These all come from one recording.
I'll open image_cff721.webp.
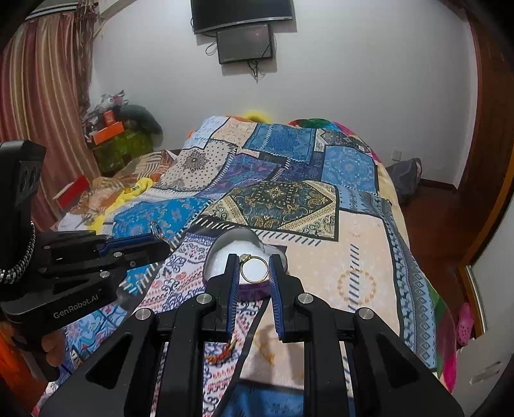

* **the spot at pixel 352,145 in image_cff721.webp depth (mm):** 649
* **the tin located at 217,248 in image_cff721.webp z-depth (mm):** 251
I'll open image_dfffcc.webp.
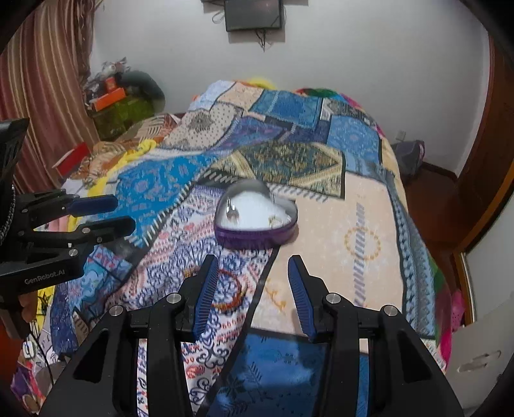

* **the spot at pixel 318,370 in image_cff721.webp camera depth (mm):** 43
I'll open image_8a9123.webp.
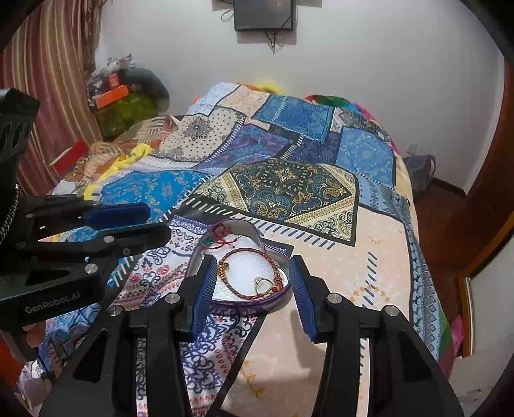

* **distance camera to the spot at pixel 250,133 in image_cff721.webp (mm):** 770
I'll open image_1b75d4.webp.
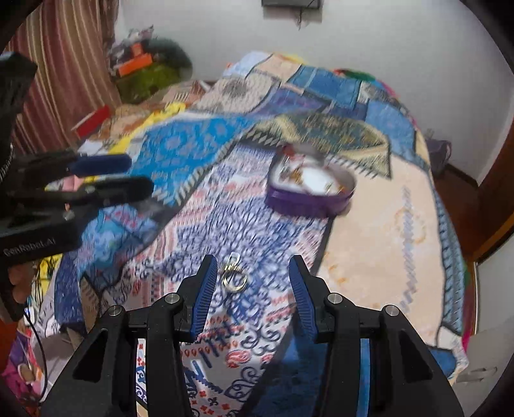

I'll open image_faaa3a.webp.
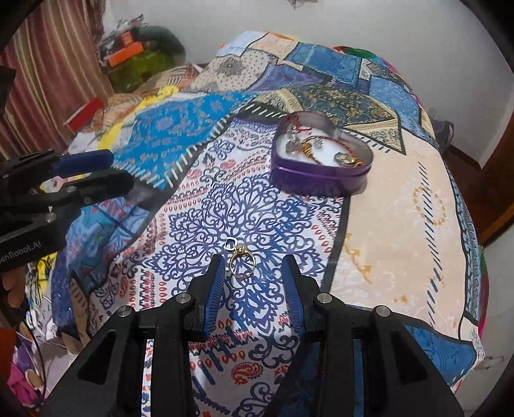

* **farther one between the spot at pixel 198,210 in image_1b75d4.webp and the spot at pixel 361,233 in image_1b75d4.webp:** spot at pixel 198,210 in image_1b75d4.webp
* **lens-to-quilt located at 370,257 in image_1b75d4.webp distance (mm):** 161
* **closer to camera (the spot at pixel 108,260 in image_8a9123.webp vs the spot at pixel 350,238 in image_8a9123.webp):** spot at pixel 108,260 in image_8a9123.webp
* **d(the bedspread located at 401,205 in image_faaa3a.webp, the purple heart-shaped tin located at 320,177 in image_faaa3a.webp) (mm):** 99
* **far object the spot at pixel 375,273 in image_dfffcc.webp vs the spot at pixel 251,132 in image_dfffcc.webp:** spot at pixel 251,132 in image_dfffcc.webp
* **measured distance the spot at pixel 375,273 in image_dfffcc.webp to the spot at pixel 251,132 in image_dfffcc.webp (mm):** 531
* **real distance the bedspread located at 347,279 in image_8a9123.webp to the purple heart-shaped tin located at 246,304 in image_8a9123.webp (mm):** 116
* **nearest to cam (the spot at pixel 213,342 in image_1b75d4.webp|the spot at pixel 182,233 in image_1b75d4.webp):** spot at pixel 213,342 in image_1b75d4.webp
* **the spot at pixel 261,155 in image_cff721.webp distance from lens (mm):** 663
